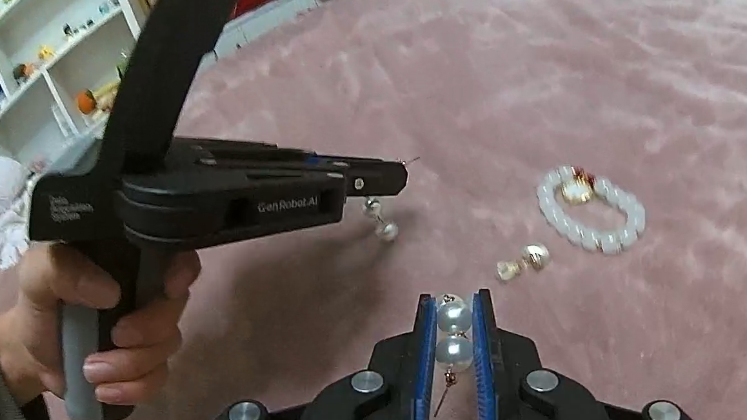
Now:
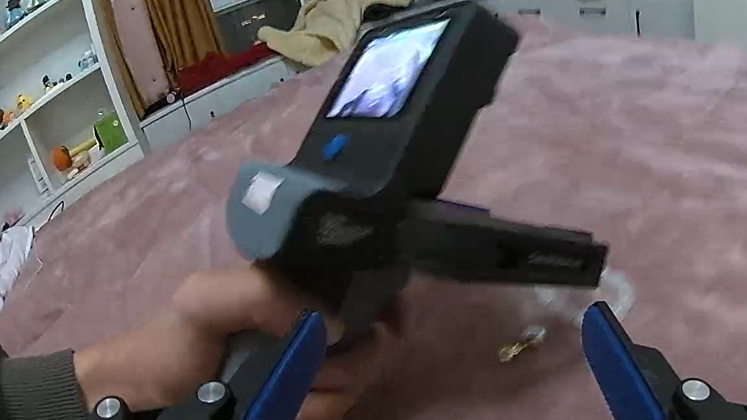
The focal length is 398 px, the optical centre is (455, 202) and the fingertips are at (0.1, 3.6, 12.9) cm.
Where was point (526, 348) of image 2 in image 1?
[529, 265]
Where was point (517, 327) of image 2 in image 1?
[520, 244]
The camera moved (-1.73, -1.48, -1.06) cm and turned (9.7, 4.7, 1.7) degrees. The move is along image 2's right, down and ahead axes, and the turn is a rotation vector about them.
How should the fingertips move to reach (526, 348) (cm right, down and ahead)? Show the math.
Match in image 1: (529, 265)
Lens distortion: too large to triangulate
Depth ≈ 20.4 cm
Right of the camera ≈ 3.9 cm
Down from the camera ≈ 7.9 cm
From the fingertips = (right, down, depth) - fingertips = (3.9, 7.9, 20.4) - (0.1, 3.6, 12.9) = (3.8, 4.3, 7.5) cm
Between the fingers? no
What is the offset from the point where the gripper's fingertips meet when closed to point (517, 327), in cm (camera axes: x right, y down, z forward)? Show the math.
Match in image 1: (520, 244)
Lens distortion: too large to triangulate
Depth ≈ 21.8 cm
Right of the camera ≈ 3.5 cm
Down from the camera ≈ 7.1 cm
From the fingertips = (right, down, depth) - fingertips = (3.5, 7.1, 21.8) - (0.1, 3.6, 12.9) = (3.4, 3.5, 8.9) cm
Between the fingers? no
